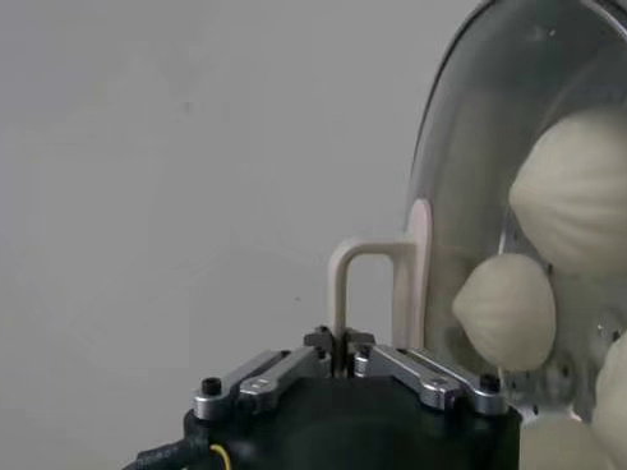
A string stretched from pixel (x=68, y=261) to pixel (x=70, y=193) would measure 8.3 centimetres.
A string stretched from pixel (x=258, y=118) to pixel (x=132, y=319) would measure 29.3 centimetres.
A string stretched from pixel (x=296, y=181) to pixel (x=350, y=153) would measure 7.1 centimetres.
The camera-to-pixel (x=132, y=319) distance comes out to 52.2 centimetres.
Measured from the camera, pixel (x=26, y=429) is 54.0 centimetres away.
